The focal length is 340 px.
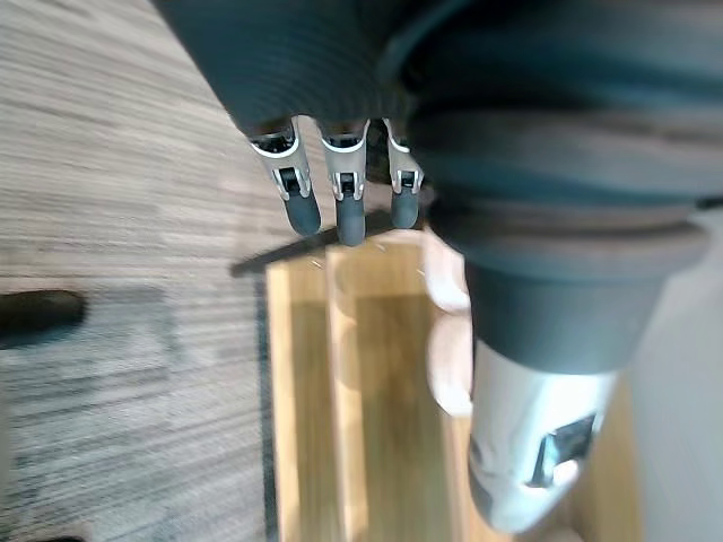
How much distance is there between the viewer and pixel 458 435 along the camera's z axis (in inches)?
10.72

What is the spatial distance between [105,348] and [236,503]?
32.4 cm

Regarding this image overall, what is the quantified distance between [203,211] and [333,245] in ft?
1.078

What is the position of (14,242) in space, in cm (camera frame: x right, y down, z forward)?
(-45.1, -5.0, 41.9)

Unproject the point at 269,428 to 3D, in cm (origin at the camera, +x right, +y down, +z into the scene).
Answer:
(-18.4, 26.4, 60.7)

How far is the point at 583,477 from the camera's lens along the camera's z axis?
386 mm

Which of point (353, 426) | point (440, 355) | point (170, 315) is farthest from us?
point (170, 315)

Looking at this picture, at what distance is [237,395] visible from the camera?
0.576 metres

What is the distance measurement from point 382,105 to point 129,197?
576 millimetres

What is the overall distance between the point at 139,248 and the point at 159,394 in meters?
0.220

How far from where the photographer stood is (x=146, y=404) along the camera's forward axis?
0.492 metres

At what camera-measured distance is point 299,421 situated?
1.773ft

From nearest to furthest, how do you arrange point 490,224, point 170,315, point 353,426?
point 490,224 → point 353,426 → point 170,315

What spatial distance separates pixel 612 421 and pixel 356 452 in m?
0.287

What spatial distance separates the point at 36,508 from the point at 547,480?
0.611m

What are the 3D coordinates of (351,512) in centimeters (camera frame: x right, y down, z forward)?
(-2.3, 26.7, 39.1)

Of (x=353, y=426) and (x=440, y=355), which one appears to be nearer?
(x=440, y=355)

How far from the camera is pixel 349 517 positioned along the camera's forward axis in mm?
391

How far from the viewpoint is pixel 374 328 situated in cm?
41.2

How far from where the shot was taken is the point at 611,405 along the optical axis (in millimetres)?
370

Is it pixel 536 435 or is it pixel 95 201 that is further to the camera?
pixel 95 201

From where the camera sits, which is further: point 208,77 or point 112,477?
point 112,477

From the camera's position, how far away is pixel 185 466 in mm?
518
